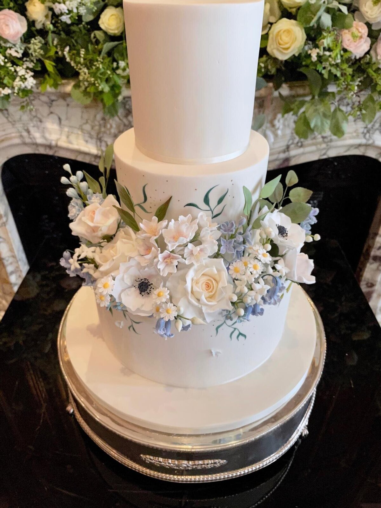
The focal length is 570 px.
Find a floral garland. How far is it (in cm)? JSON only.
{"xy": [188, 255], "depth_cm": 68.5}
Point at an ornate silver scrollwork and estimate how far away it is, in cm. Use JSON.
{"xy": [184, 463], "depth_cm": 78.4}
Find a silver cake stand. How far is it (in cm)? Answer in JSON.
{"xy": [194, 447], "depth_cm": 76.6}
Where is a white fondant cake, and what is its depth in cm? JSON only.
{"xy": [197, 348], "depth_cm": 76.5}
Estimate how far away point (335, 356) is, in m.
1.039
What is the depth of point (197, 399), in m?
0.800
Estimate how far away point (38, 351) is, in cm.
104.0
